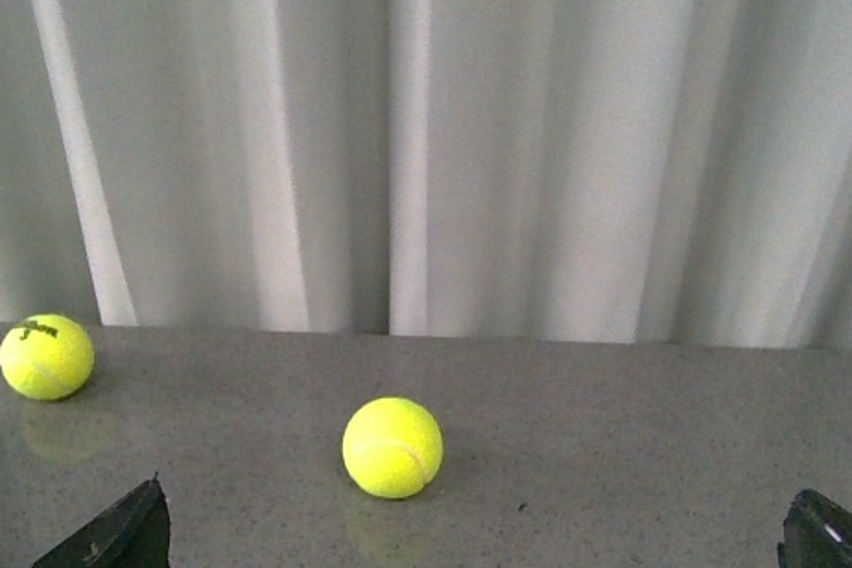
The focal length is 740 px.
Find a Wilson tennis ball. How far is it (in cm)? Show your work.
Pixel: (47, 351)
Opposite edges: (46, 314), (46, 399)
Size in the image = 399 − 314 = 85 px
Actual size ≈ 6.9 cm
Depth = focal length × actual size ÷ size in the image = 740 × 6.9 ÷ 85 = 60.1 cm
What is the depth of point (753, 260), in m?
0.68
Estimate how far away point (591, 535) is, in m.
0.48
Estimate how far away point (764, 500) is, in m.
0.51
